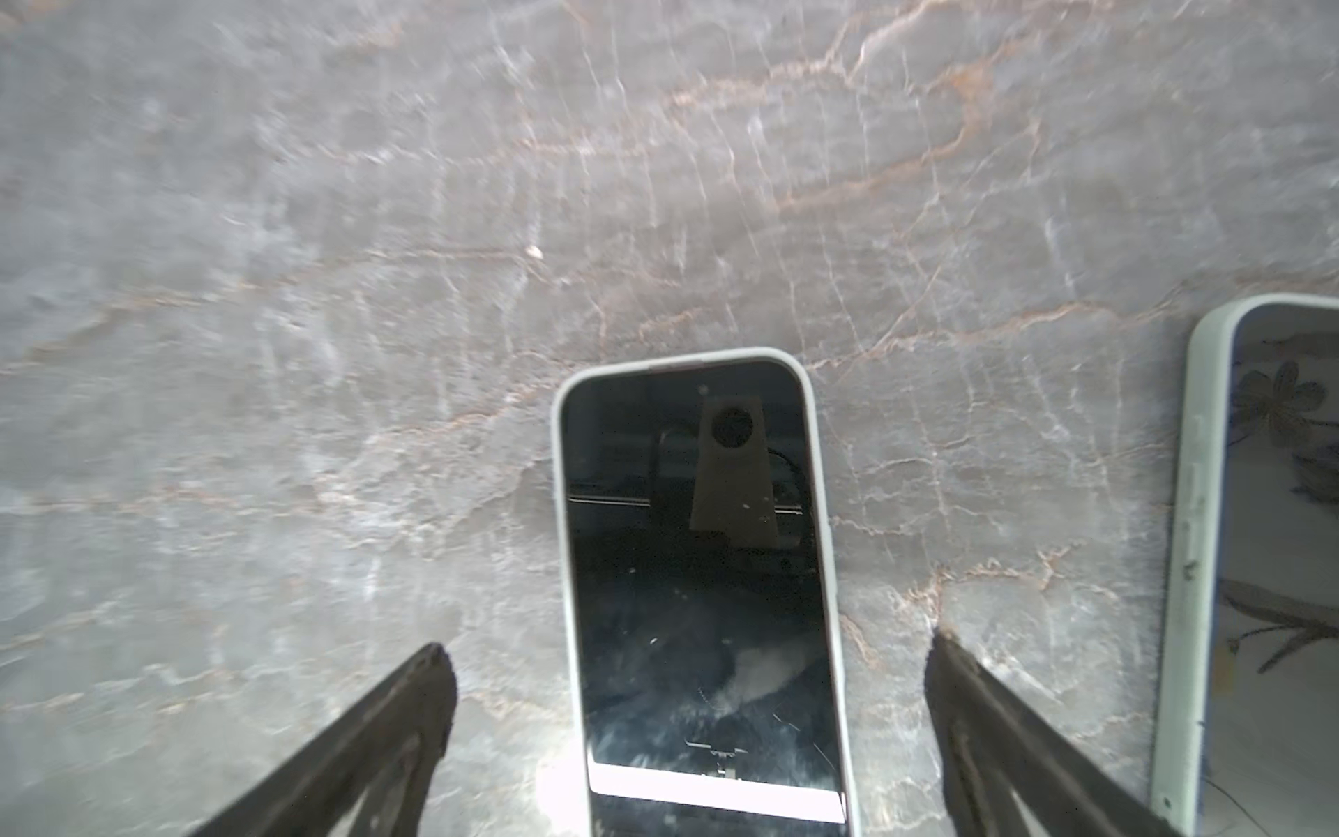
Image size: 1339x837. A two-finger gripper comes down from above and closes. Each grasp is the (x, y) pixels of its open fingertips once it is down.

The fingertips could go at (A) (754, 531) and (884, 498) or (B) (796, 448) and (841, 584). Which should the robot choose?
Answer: A

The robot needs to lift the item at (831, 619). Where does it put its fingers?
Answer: [[771, 502], [862, 481]]

